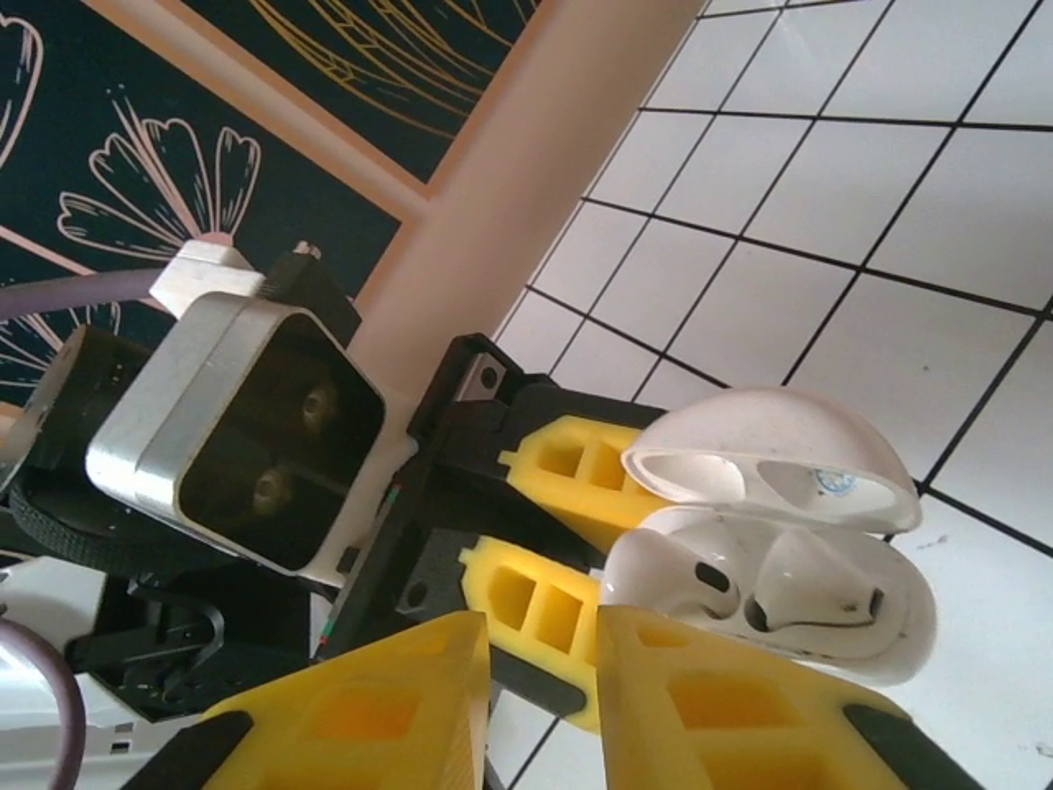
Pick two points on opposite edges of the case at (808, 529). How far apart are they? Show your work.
Physical size ≈ 4.6 cm
Endpoints: (632, 476), (907, 560)
Size in pixels = √((907 - 632)² + (560 - 476)²) = 288 px
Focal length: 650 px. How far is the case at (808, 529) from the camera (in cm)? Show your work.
Depth = focal length × physical size / size in pixels = 650 × 4.6 / 288 = 10.4 cm
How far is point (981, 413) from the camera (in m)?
0.313
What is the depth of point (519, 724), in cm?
43.5
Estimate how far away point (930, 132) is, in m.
0.392
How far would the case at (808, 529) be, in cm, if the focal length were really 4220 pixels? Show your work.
Depth = focal length × physical size / size in pixels = 4220 × 4.6 / 288 = 67.4 cm
